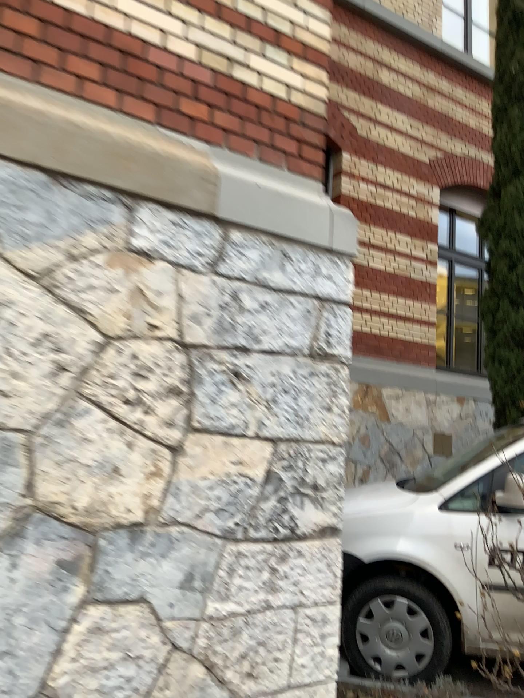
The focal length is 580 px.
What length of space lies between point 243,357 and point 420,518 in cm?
199

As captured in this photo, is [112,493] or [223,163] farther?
[223,163]

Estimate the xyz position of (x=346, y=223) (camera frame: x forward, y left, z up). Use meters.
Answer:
(2.19, -0.32, 0.44)

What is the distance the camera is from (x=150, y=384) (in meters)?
1.74

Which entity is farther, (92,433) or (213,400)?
(213,400)

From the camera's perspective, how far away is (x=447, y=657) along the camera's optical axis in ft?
10.6

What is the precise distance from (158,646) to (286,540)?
51 cm

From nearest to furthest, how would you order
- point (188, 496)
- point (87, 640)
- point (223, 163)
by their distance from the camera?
1. point (87, 640)
2. point (188, 496)
3. point (223, 163)

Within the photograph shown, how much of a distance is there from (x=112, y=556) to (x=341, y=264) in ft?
4.13

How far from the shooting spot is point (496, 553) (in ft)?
7.98

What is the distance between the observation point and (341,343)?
2119 mm

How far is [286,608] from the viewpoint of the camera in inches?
74.3

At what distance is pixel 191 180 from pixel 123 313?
0.49 metres

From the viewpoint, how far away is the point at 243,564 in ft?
6.00

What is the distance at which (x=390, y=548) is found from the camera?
3.39 m

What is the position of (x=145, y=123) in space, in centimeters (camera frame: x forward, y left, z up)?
(192, 38, 72)

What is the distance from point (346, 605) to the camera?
11.4 feet

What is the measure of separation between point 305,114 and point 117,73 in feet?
2.55

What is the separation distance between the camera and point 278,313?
2.01 meters

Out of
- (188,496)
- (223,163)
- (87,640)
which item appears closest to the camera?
(87,640)

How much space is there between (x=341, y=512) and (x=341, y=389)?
1555 mm

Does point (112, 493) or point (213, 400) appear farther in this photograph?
point (213, 400)

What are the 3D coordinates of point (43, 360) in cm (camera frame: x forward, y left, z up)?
(160, 60, -5)
